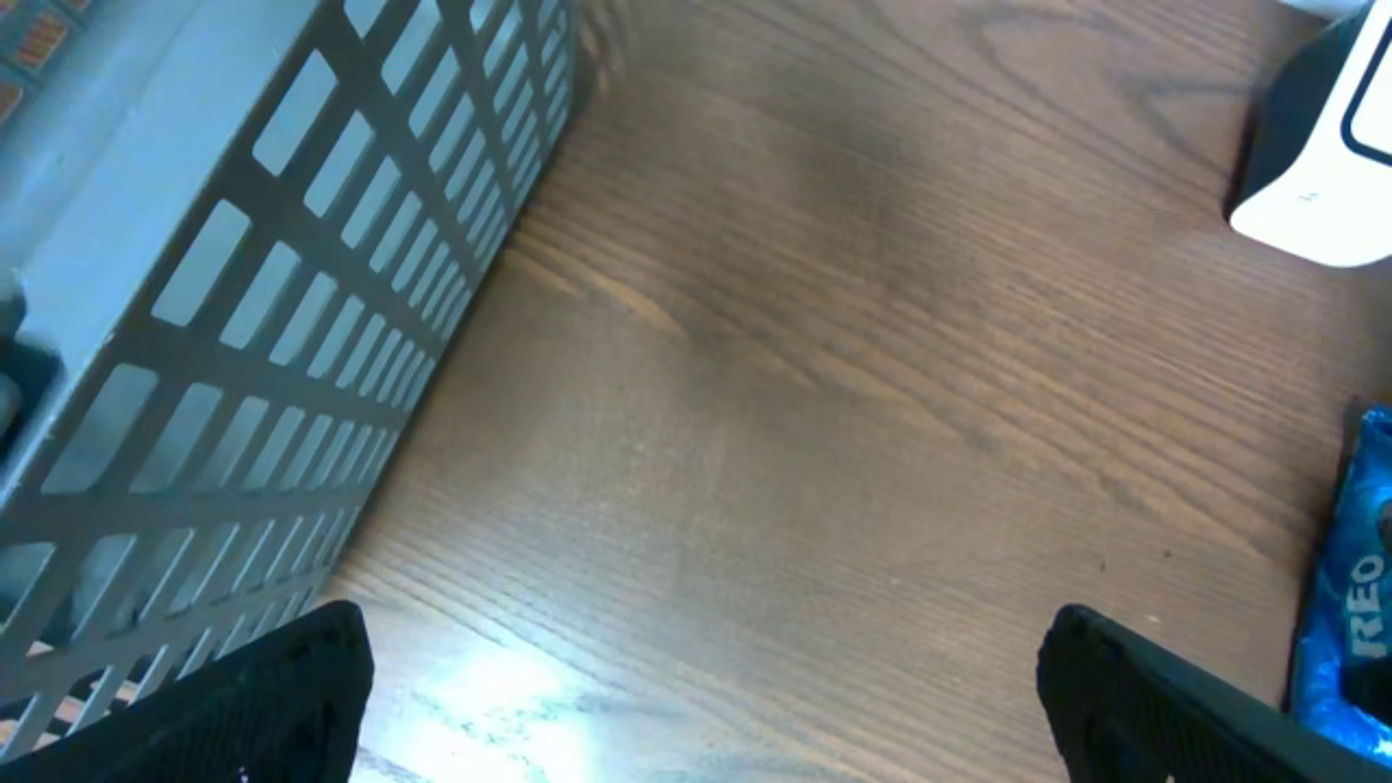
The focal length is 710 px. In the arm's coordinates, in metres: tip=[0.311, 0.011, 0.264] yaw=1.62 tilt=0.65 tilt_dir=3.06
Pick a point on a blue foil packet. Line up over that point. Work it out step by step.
Blue foil packet: pixel (1345, 631)
Going straight down, the gripper lands at: (643, 557)
Offset right in the picture: about 0.364 m
Offset up in the picture: about -0.035 m
Picture right, in the arm's axes = (cos(yaw), sin(yaw)) = (cos(1.62), sin(1.62)) = (-0.049, 0.999)
Picture up, in the arm's axes = (-sin(yaw), cos(yaw)) = (-0.999, -0.049)
Move = offset right * picture right + offset up * picture up = 0.364 * (-0.049, 0.999) + (-0.035) * (-0.999, -0.049) = (0.017, 0.365) m
Goal = tip + move = (0.311, 0.011) + (0.017, 0.365) = (0.328, 0.376) m
Distance to move = sqrt(0.017^2 + 0.365^2) = 0.365 m
Lined up already (within 0.02 m)? 0.365 >= 0.02, so no
